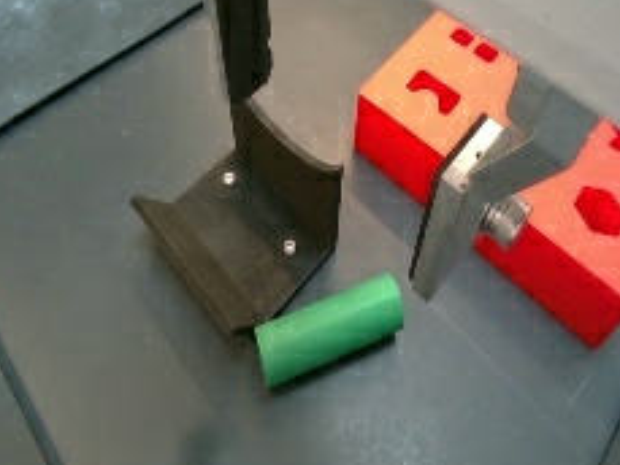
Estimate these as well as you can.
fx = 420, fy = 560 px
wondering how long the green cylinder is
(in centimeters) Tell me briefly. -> About 10 cm, I think.
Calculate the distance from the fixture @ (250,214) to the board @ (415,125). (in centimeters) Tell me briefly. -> About 14 cm, straight-line.
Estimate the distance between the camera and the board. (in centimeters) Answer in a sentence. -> It's 34 cm away.
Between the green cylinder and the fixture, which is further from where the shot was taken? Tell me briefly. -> the fixture
